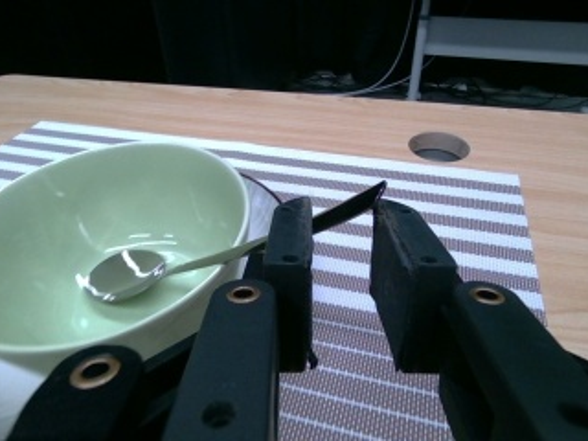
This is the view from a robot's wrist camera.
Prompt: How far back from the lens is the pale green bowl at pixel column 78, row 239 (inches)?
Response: 8.4

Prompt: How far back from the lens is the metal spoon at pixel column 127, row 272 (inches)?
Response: 8.1

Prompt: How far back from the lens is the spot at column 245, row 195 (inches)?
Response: 6.8

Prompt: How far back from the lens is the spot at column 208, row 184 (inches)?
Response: 8.0

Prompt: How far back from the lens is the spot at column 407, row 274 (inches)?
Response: 3.0

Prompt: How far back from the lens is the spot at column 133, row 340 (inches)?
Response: 4.5

